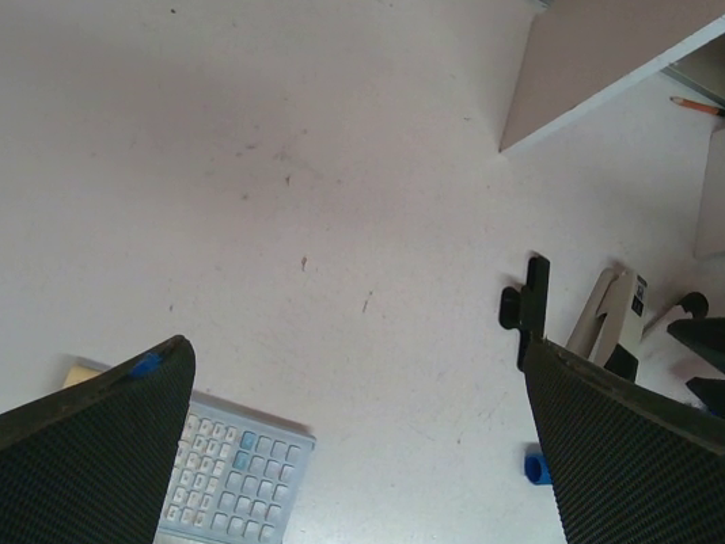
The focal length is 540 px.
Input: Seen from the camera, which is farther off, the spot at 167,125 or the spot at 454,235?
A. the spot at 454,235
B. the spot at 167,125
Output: A.
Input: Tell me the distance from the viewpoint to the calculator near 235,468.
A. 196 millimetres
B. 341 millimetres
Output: B.
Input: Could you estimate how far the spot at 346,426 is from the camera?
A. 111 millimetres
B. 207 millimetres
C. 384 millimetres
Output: C.
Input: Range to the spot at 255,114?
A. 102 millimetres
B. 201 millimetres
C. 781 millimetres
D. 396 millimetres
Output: D.
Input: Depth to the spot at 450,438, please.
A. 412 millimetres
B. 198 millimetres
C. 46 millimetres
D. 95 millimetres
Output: A.
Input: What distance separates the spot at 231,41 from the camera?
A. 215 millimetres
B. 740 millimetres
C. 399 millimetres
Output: C.
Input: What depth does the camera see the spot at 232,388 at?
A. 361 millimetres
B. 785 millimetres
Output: A.
